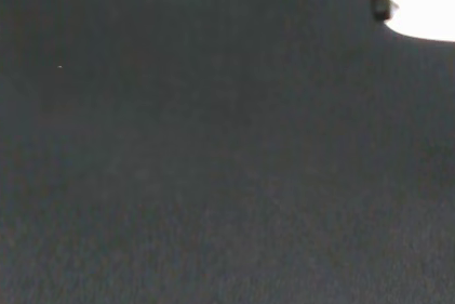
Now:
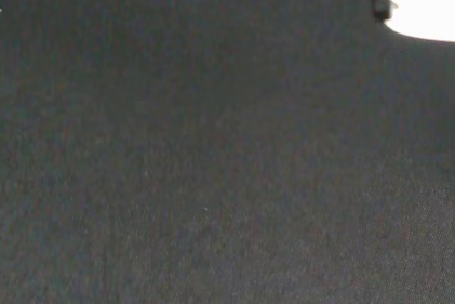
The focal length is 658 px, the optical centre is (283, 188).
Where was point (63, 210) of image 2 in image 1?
[106, 229]
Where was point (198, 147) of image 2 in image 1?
[220, 175]
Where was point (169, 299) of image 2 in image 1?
[196, 303]
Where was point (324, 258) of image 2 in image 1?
[326, 265]
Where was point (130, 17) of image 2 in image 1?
[164, 70]
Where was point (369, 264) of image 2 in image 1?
[363, 270]
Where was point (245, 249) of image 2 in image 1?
[260, 259]
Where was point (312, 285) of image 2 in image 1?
[317, 289]
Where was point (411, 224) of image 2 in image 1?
[397, 236]
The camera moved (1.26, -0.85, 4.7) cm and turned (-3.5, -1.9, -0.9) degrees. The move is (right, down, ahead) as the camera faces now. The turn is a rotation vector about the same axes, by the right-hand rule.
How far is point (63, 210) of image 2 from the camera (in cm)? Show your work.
Match in image 1: (106, 229)
Lens distortion: small
With the camera's turn undone = (106, 229) rotated by (3.5, 1.9, 0.9) degrees = (129, 186)
Shift in x = 129 - 63 = 66 px
Pixels from centre = 129 - 283 = -154 px
Depth = (focal length × move right - pixels from centre × move ahead) / shift = (658 × 1.26 - (-154) × 4.7) / 66 = (829.08 - (-723.8)) / 66 = 1552.88 / 66 = 23.5 cm
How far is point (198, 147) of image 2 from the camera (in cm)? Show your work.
Match in image 1: (220, 175)
Lens distortion: small
With the camera's turn undone = (220, 175) rotated by (3.5, 1.9, 0.9) degrees = (242, 134)
Shift in x = 242 - 198 = 44 px
Pixels from centre = 242 - 283 = -41 px
Depth = (focal length × move right - pixels from centre × move ahead) / shift = (658 × 1.26 - (-41) × 4.7) / 44 = (829.08 - (-192.7)) / 44 = 1021.78 / 44 = 23.2 cm
